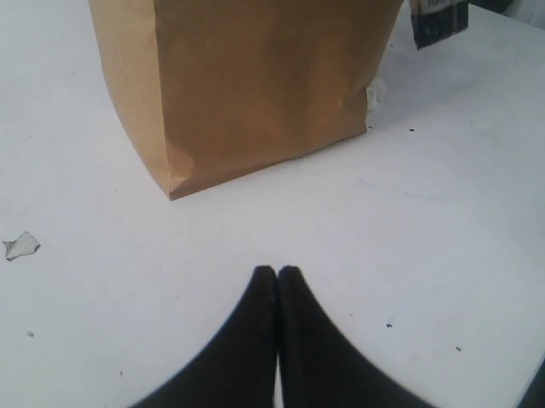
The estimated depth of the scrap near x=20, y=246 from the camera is 291 millimeters.
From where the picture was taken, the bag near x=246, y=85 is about 281 millimeters away.
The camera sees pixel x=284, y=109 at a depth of 317 millimeters.
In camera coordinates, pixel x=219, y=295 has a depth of 272 millimeters.
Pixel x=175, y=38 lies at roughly 237 millimeters from the camera.
